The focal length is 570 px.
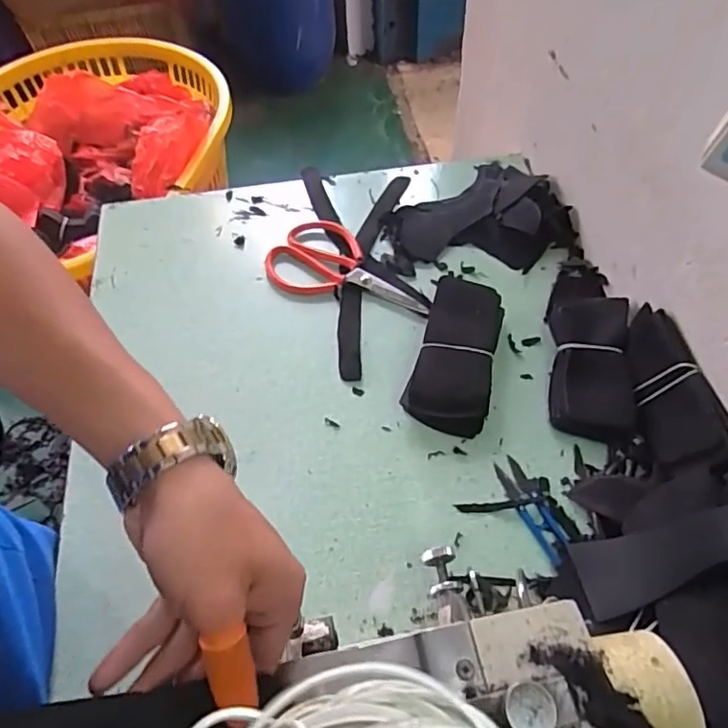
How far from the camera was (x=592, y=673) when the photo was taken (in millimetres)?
281

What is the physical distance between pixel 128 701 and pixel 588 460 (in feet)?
1.297

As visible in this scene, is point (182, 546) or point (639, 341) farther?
point (639, 341)

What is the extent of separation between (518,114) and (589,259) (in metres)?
1.273

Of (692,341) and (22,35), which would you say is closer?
(692,341)

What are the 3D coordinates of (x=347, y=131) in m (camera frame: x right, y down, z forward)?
(-0.057, -0.805, 1.969)

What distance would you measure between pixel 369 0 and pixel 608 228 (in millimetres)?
1723

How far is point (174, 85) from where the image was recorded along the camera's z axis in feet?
3.308

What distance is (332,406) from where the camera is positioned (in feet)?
1.752

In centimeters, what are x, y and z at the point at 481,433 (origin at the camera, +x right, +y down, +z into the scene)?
(10.8, 6.3, 51.6)

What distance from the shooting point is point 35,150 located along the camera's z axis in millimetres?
885

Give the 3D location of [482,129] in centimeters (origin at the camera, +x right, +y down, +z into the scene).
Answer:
(38.5, -76.2, 184.1)

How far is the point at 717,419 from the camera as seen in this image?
0.448m

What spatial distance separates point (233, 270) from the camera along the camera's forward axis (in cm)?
62.6

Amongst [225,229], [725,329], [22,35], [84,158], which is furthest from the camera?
[22,35]

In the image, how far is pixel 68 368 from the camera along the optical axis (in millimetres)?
277

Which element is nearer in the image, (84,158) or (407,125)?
(84,158)

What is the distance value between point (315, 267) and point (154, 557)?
41.8 cm

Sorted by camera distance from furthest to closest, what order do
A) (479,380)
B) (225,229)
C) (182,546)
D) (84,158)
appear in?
1. (84,158)
2. (225,229)
3. (479,380)
4. (182,546)

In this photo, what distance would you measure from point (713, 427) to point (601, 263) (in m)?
0.218

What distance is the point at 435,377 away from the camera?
52.5cm

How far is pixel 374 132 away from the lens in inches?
76.84

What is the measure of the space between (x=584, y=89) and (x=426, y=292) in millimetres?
1226
